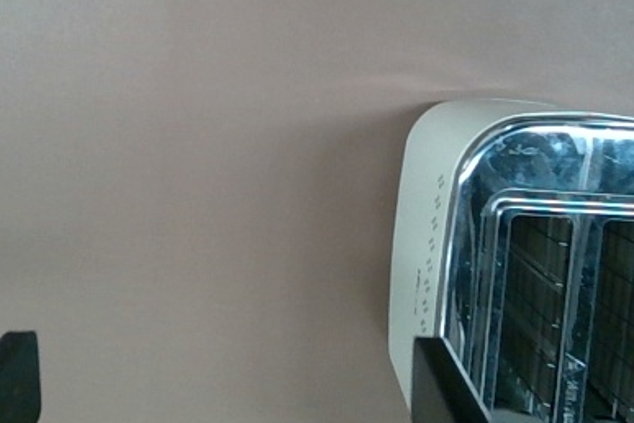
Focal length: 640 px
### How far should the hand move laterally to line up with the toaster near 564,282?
right 18.1 centimetres

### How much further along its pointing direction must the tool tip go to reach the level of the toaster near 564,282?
around 19.2 centimetres

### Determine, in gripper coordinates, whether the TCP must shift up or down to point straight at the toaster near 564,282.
down

